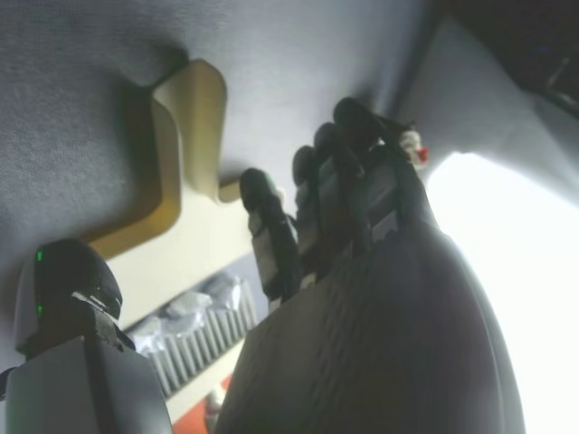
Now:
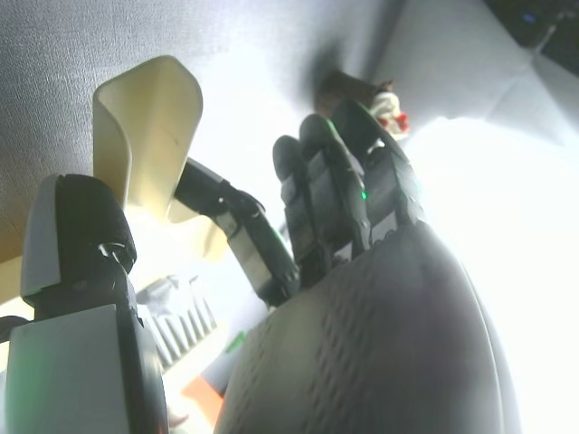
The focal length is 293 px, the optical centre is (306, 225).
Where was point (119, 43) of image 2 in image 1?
[227, 101]
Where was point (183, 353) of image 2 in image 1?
[224, 349]
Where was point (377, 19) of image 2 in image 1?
[402, 70]
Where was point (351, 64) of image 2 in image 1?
[379, 106]
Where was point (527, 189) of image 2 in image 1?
[533, 215]
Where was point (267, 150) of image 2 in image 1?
hidden
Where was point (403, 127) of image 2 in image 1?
[423, 160]
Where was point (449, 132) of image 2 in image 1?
[463, 164]
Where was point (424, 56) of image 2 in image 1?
[441, 100]
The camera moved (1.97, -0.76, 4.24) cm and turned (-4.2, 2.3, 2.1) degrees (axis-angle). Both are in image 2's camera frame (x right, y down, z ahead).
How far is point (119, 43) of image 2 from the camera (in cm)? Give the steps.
Same point in image 1: (227, 101)
Lens distortion: small
Without the rotation = (227, 101) rotated by (4.2, -2.3, -2.1) degrees = (206, 76)
Disparity in x = 206 − 119 = 87 px
Pixels from centre = 206 − 306 = -100 px
Depth = (focal length × move right − pixels from centre × move ahead) ÷ disparity = (293 × 1.97 − (-100) × 4.24) ÷ 87 = (577.21 − (-424)) ÷ 87 = 1001.21 ÷ 87 = 11.5 cm
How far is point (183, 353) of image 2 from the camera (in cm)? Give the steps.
Same point in image 1: (224, 349)
Lens distortion: small
Without the rotation = (224, 349) rotated by (4.2, -2.3, -2.1) degrees = (218, 329)
Disparity in x = 218 − 183 = 35 px
Pixels from centre = 218 − 306 = -88 px
Depth = (focal length × move right − pixels from centre × move ahead) ÷ disparity = (293 × 1.97 − (-88) × 4.24) ÷ 35 = (577.21 − (-373.12)) ÷ 35 = 950.33 ÷ 35 = 27.2 cm
